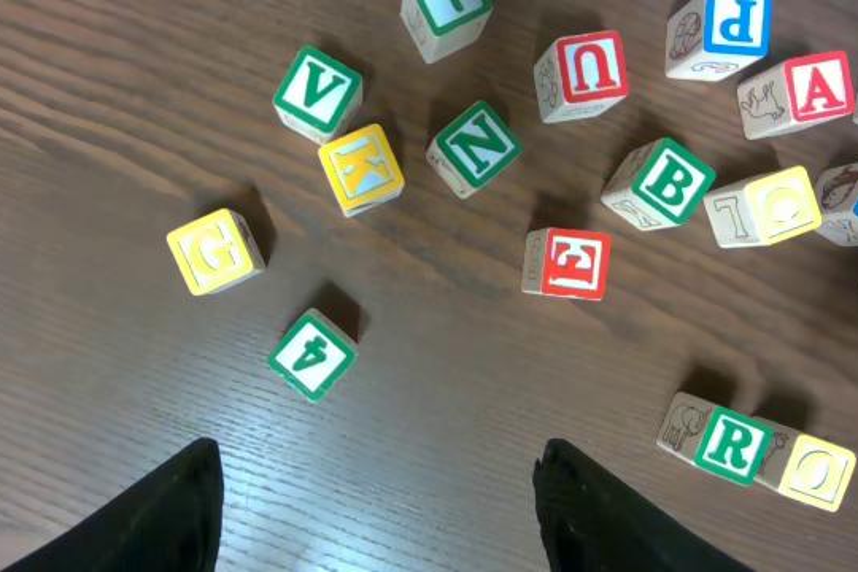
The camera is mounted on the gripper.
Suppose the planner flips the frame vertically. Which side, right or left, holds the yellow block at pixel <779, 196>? Right.
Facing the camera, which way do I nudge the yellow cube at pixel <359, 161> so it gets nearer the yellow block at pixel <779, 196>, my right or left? Left.
